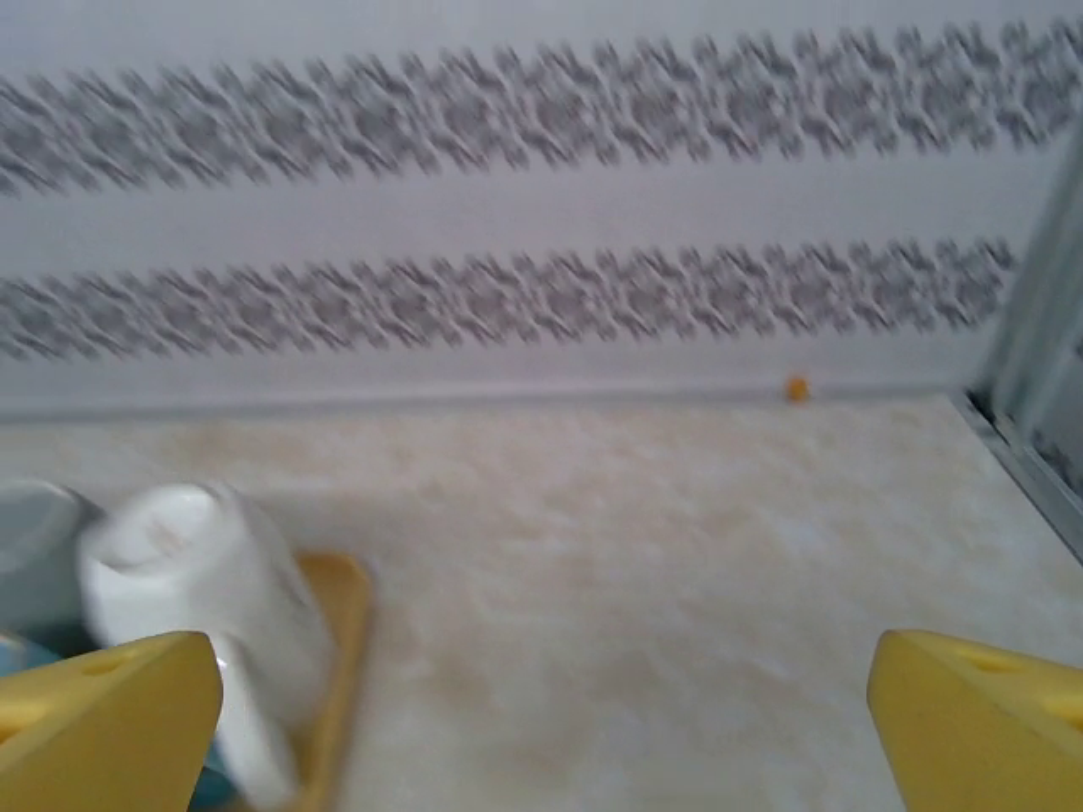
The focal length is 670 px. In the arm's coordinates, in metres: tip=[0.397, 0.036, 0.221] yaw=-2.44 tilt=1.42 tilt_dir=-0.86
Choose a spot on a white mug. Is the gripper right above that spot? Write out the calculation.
White mug: pixel (197, 584)
Where the gripper would land: below the image
Error right in the image ≈ -0.136 m
Error up in the image ≈ 0.111 m
Image right, in the arm's axes = (cos(yaw), sin(yaw)) = (cos(-2.44), sin(-2.44)) = (-0.764, -0.645)
Image up, in the arm's axes = (-sin(yaw), cos(yaw)) = (0.645, -0.764)
Move = error right × image right + error up × image up = -0.136 × (-0.764, -0.645) + 0.111 × (0.645, -0.764) = (0.175, 0.003) m
Goal = tip + move = (0.397, 0.036) + (0.175, 0.003) = (0.572, 0.039) m
Length of the move = √(0.175² + 0.003²) = 0.175 m
Lined up (within 0.02 m)? 0.175 ≥ 0.02, so no
